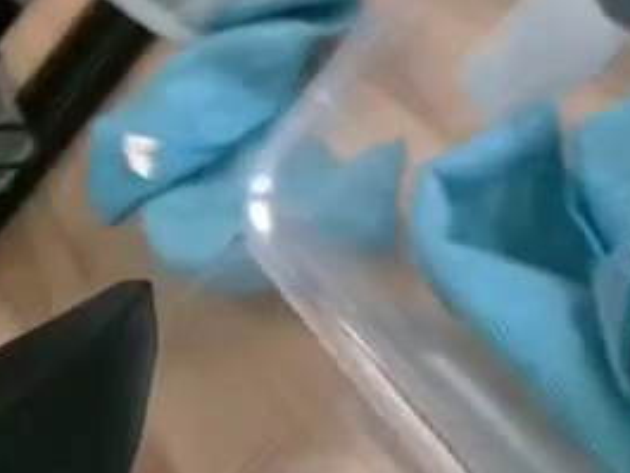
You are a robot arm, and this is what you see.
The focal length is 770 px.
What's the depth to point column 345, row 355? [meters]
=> The camera is 0.215 meters from point column 345, row 355.
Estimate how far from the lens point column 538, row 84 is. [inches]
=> Point column 538, row 84 sits about 11.1 inches away.
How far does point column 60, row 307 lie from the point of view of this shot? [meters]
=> 0.523 meters, roughly.
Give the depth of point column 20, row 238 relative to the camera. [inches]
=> 22.7 inches from the camera.
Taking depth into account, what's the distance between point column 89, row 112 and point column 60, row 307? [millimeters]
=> roughly 150 millimeters
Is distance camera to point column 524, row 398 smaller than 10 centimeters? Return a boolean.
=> False
